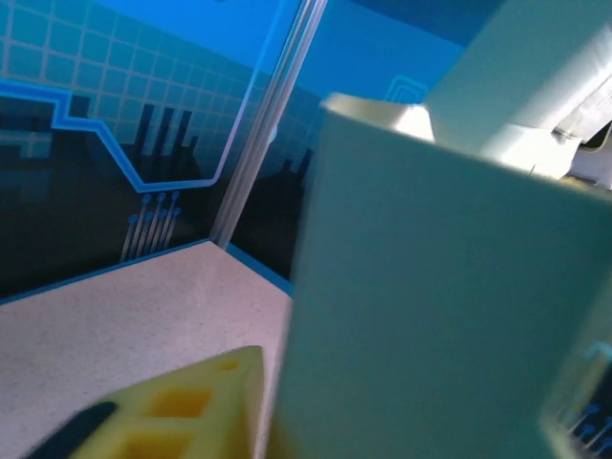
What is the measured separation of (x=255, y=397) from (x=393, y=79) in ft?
2.46

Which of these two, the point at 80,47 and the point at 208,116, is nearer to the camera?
the point at 80,47

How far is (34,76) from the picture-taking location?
16.35 inches

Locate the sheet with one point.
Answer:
(440, 306)

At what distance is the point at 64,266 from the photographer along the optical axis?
23.30 inches

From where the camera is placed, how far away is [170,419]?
60 millimetres

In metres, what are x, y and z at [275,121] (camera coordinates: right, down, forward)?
(-0.068, -0.241, 0.838)

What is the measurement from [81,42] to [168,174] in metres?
0.28

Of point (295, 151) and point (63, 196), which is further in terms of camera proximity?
point (295, 151)

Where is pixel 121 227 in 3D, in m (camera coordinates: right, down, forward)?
(-0.326, -0.003, 0.656)

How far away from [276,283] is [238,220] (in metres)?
0.19

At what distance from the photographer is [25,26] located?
0.39m

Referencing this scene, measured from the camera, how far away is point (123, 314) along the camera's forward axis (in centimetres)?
57.8

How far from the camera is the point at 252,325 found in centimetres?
68.9

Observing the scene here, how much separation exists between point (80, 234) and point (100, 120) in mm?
191

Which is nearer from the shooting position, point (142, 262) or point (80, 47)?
point (80, 47)

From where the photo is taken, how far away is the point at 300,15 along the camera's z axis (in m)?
0.76

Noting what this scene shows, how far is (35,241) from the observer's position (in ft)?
1.72
